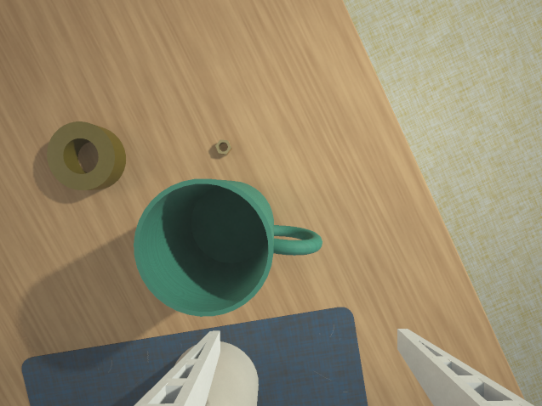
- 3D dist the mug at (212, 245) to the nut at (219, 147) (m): 0.095
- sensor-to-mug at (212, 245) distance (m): 0.269
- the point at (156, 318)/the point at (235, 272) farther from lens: point at (156, 318)
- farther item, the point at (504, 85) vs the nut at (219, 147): point at (504, 85)
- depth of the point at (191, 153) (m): 0.268
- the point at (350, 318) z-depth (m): 0.275
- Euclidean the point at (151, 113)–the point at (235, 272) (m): 0.169
